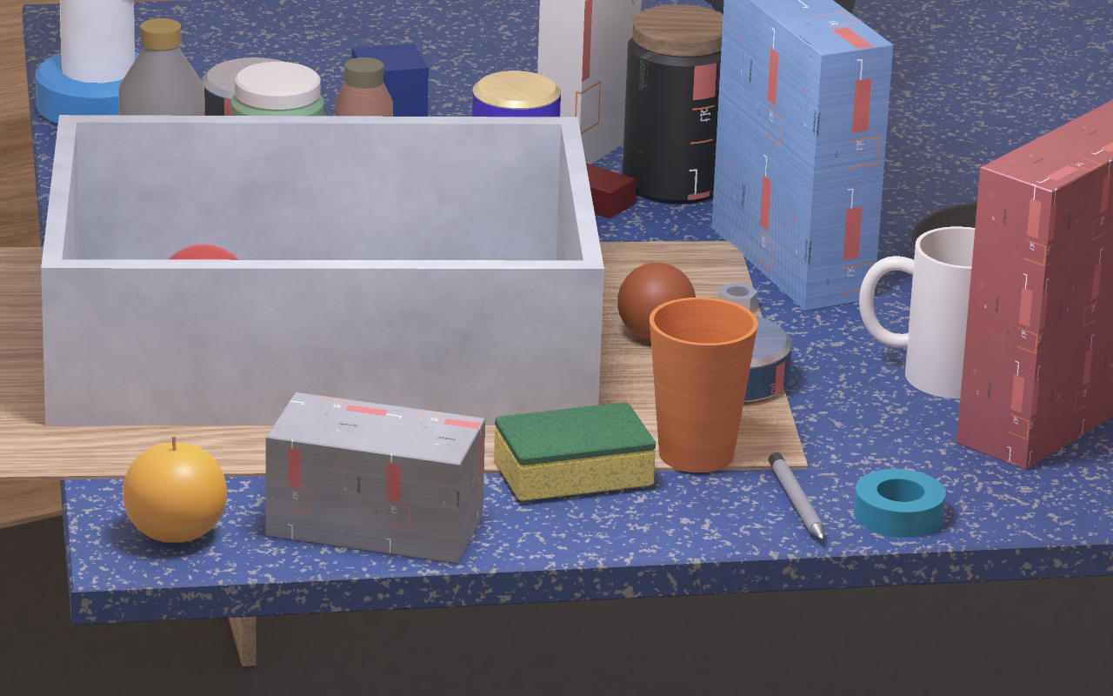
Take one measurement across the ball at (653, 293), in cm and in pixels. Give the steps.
True span ≈ 5.5 cm
Edge pixels: (624, 323), (678, 269)
Span in pixels = √((678 − 624)² + (323 − 269)²) = 76 px
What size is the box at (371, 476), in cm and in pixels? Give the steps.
True span ≈ 14.4 cm
Edge pixels: (266, 462), (482, 492)
Span in pixels = √((482 − 266)² + (492 − 462)²) = 218 px
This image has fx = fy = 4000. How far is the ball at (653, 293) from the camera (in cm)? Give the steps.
Distance from the camera = focal length × true span ÷ span in pixels = 4000 × 5.5 ÷ 76 = 289.5 cm
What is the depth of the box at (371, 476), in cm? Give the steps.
Distance from the camera = focal length × true span ÷ span in pixels = 4000 × 14.4 ÷ 218 = 264.2 cm
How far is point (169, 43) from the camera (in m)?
2.969
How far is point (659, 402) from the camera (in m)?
2.706
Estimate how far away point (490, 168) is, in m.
2.951
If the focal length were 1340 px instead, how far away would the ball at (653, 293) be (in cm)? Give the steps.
Distance from the camera = focal length × true span ÷ span in pixels = 1340 × 5.5 ÷ 76 = 97.0 cm
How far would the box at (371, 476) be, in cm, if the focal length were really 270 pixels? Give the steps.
Distance from the camera = focal length × true span ÷ span in pixels = 270 × 14.4 ÷ 218 = 17.8 cm
